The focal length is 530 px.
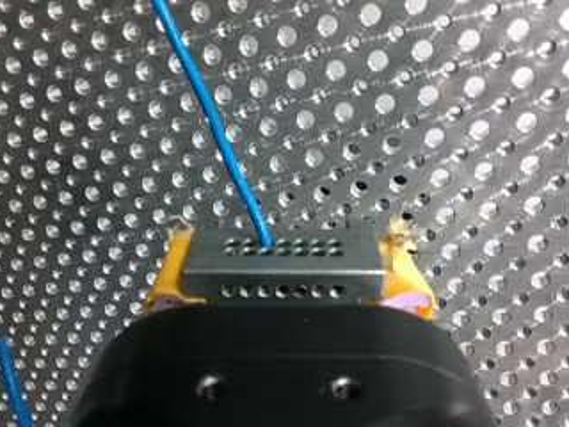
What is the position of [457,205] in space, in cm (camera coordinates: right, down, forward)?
(8.6, -0.4, 26.4)

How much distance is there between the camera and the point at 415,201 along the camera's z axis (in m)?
0.270

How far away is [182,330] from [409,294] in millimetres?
54

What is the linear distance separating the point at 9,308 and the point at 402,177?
0.963 ft

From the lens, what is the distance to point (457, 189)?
0.261 m

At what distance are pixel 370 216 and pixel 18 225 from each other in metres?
0.230

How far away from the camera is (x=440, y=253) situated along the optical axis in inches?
10.88

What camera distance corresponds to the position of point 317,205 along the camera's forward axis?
0.285 metres

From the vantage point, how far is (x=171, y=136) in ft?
0.960

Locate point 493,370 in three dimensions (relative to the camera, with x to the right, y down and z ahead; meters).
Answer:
(0.115, 0.087, 0.294)

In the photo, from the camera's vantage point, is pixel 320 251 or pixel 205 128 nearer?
pixel 320 251

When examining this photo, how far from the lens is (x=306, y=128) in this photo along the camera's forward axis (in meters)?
0.270

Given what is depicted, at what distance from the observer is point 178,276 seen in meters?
0.117

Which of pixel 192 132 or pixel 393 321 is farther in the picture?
pixel 192 132

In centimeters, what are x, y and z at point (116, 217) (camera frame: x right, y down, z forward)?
(-10.3, 0.3, 32.5)

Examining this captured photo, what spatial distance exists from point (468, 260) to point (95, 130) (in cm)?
21.7

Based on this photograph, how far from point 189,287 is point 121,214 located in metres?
0.223

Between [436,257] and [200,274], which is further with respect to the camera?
[436,257]

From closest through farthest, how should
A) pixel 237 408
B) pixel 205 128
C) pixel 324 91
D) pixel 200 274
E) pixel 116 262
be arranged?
pixel 237 408 < pixel 200 274 < pixel 324 91 < pixel 205 128 < pixel 116 262

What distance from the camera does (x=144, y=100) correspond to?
0.289 metres

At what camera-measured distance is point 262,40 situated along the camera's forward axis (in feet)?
0.850

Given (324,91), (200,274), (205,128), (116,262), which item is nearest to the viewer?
(200,274)

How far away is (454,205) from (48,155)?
0.768ft
